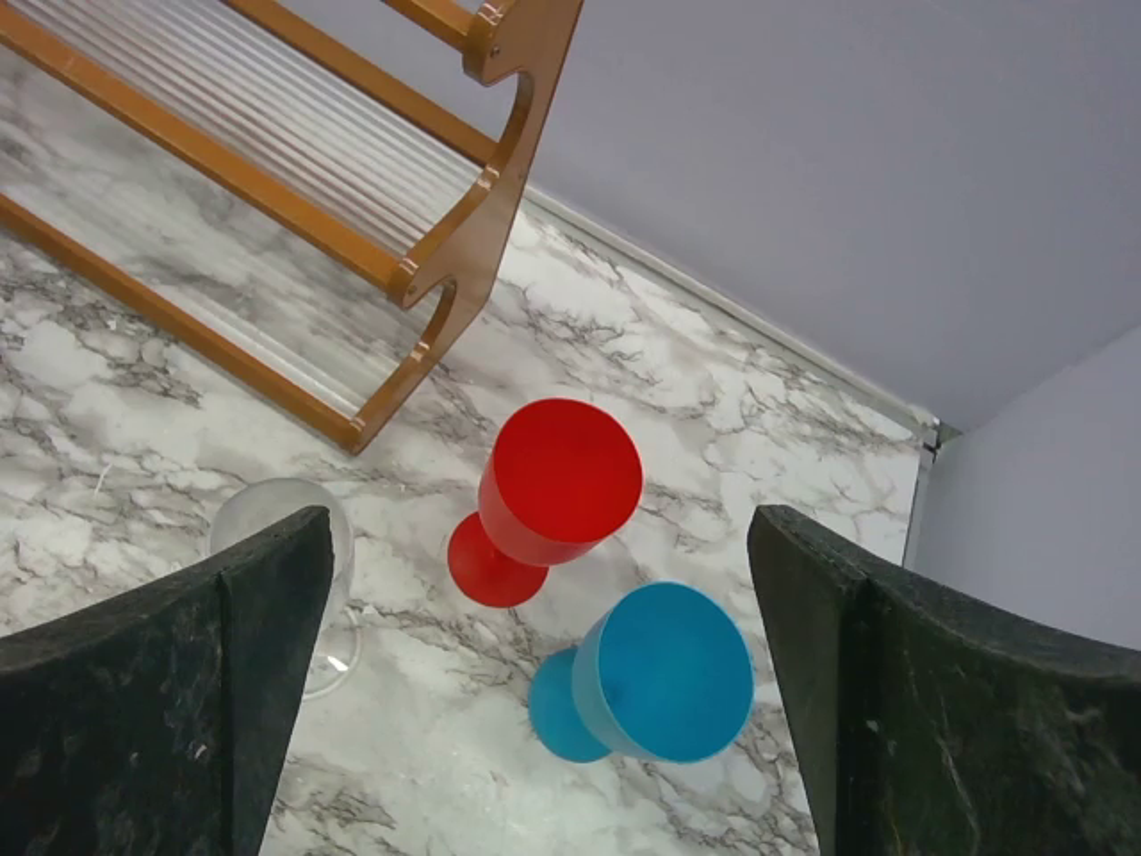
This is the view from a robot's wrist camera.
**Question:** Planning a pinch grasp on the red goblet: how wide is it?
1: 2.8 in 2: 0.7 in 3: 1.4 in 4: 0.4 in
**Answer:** 1

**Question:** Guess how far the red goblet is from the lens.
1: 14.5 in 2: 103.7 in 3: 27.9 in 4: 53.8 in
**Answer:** 1

